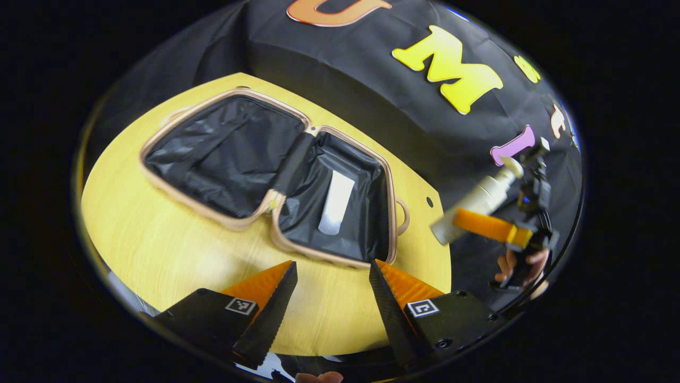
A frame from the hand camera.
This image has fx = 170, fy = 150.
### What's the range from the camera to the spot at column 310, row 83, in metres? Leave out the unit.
0.442

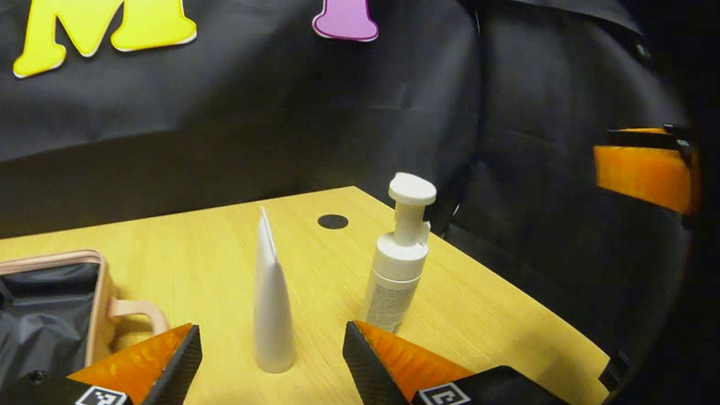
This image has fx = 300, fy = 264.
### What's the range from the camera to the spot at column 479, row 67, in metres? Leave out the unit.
0.614

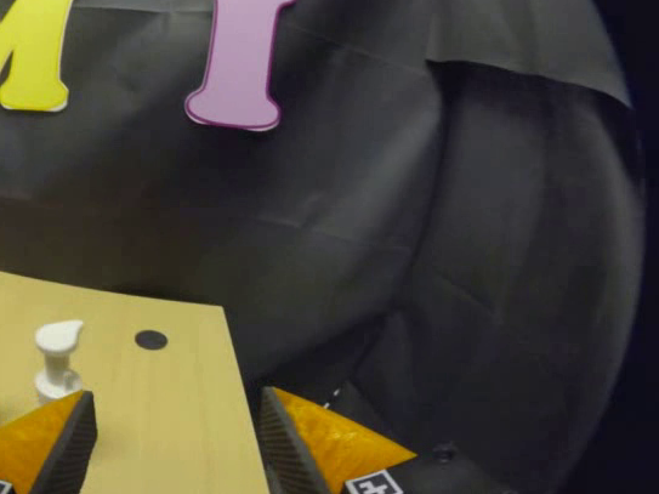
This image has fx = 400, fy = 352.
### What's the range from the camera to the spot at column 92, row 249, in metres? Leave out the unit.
0.681

